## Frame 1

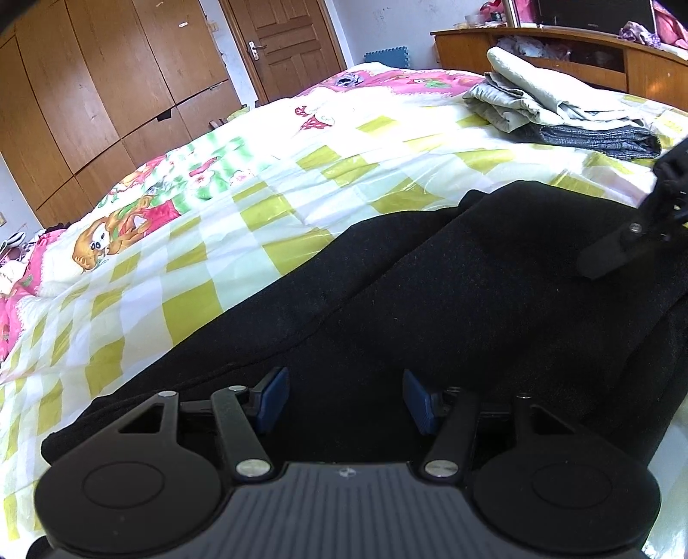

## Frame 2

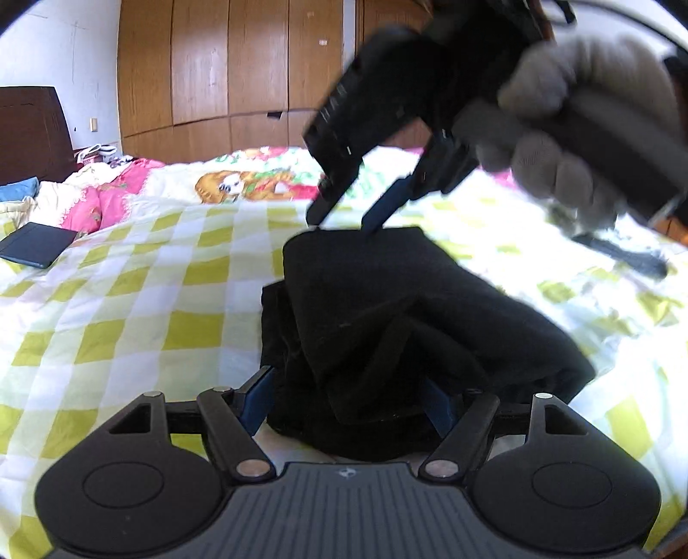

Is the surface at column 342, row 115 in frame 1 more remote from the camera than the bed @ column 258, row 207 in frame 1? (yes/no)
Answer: yes
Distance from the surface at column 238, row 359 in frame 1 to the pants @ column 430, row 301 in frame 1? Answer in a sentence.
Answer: The segment joining the pants @ column 430, row 301 in frame 1 and the surface at column 238, row 359 in frame 1 has a length of 11.4 centimetres.
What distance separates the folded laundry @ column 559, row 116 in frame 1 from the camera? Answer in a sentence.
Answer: From the look of it, the folded laundry @ column 559, row 116 in frame 1 is 26.5 centimetres from the camera.
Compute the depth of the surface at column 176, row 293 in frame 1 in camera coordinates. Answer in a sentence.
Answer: In camera coordinates, the surface at column 176, row 293 in frame 1 has a depth of 27.2 centimetres.
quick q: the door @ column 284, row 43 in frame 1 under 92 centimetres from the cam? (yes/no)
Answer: no
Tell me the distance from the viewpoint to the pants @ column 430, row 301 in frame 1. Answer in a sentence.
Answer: The pants @ column 430, row 301 in frame 1 lies at roughly 16.1 centimetres from the camera.
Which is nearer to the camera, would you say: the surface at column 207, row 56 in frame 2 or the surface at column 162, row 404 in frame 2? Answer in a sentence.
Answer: Out of the surface at column 207, row 56 in frame 2 and the surface at column 162, row 404 in frame 2, closest to the camera is the surface at column 162, row 404 in frame 2.
